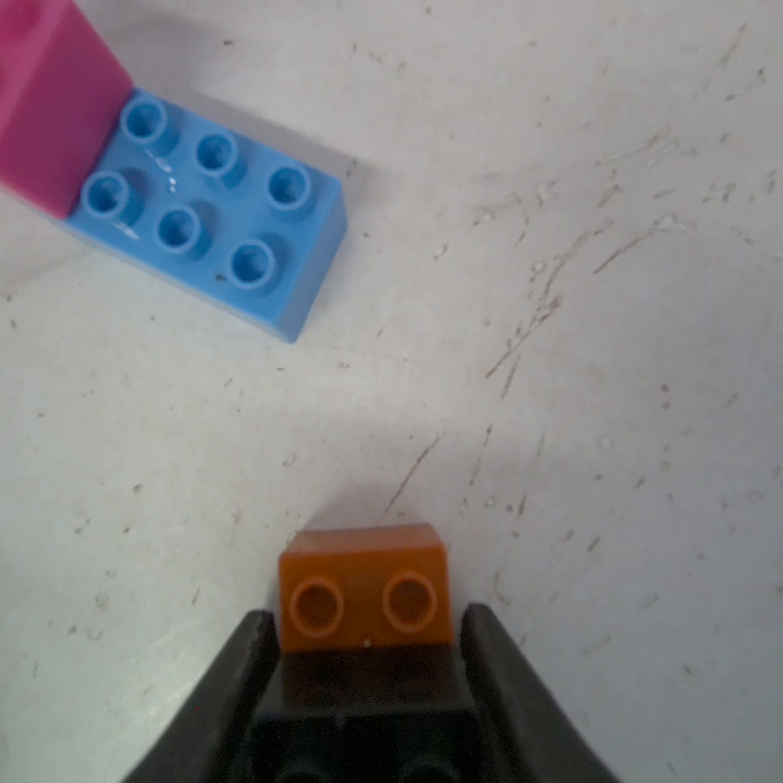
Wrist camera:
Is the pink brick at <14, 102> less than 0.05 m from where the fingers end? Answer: No
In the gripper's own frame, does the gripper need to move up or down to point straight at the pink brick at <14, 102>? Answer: up
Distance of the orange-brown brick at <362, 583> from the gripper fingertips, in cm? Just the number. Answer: 2.1
